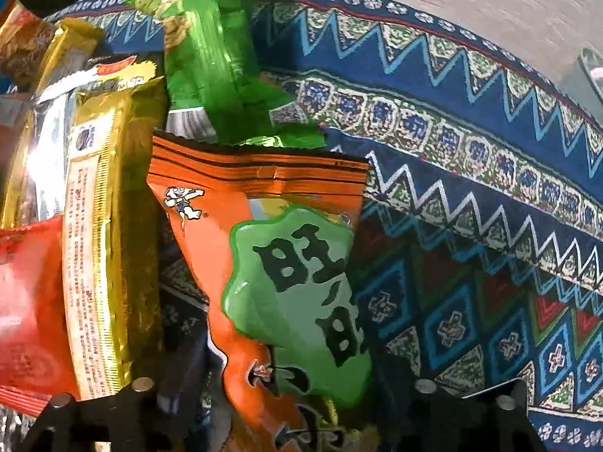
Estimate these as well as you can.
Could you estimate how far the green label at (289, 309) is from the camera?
0.080 metres
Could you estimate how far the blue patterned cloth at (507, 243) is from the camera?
0.113 metres
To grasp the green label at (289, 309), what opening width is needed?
0.037 metres
